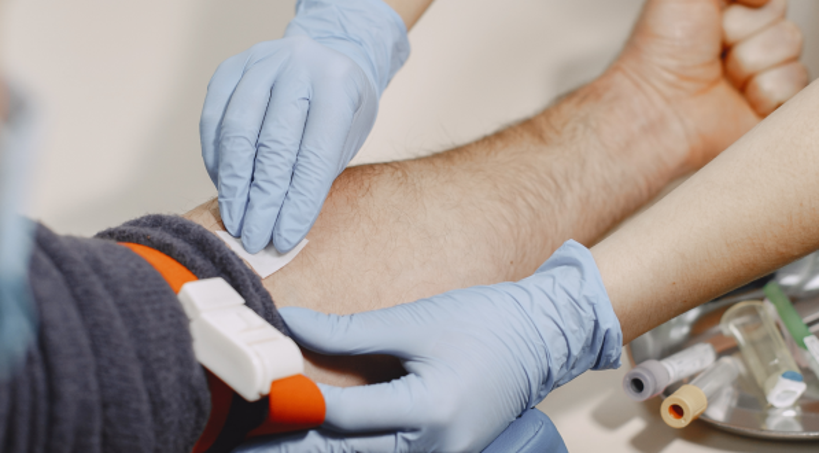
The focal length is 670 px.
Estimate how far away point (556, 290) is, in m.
0.408
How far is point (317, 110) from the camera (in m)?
0.442
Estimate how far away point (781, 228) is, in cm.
39.4
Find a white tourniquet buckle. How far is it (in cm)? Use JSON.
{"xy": [236, 339], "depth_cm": 29.7}
